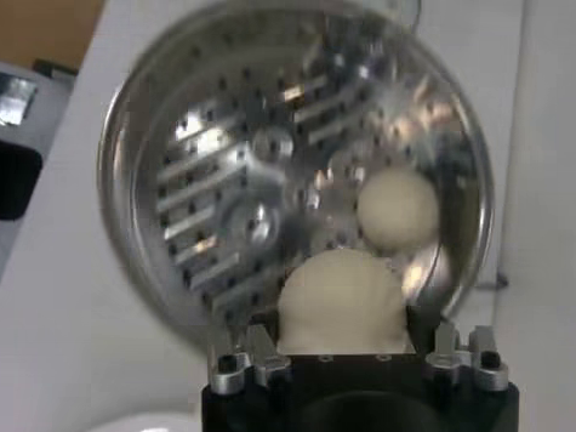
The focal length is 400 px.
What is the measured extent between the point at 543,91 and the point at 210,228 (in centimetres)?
54.1

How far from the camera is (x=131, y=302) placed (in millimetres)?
466

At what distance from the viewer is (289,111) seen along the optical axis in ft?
1.239

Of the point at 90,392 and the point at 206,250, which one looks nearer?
the point at 206,250

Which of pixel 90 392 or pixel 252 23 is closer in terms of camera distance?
pixel 252 23

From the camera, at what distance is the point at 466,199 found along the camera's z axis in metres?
0.327

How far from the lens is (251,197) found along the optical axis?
35.6 centimetres

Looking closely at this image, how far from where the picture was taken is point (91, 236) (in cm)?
47.7

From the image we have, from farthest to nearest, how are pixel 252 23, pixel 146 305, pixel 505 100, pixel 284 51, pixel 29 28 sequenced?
pixel 29 28 > pixel 505 100 > pixel 284 51 > pixel 252 23 > pixel 146 305

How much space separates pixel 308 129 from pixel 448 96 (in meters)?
0.127

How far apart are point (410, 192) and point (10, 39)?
1.354 metres

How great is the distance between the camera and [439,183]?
0.357 metres

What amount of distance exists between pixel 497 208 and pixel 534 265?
0.093m

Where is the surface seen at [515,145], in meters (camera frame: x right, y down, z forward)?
(0.338, -0.106, 0.564)

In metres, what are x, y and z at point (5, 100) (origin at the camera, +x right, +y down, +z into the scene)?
(-0.678, -0.278, 1.034)

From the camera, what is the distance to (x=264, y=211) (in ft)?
1.166

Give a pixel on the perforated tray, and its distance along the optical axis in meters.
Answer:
[264, 202], 0.357 meters

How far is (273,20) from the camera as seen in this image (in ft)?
1.122
